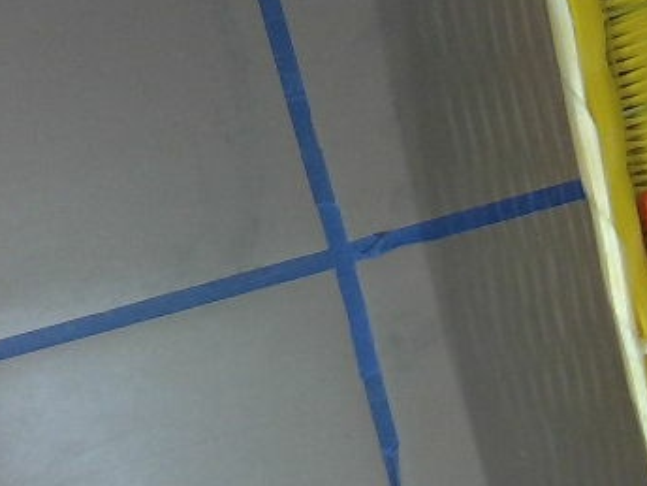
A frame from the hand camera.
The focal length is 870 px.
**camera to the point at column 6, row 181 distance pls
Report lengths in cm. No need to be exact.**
The camera is 41 cm from the point at column 6, row 181.

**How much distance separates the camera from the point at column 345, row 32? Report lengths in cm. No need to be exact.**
40 cm, roughly.

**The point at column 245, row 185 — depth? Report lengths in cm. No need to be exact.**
41 cm, roughly.

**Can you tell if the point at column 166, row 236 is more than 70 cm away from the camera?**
no

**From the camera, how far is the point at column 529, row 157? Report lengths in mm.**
Maybe 408 mm.

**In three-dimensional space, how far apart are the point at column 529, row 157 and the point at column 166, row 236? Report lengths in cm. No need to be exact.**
17 cm

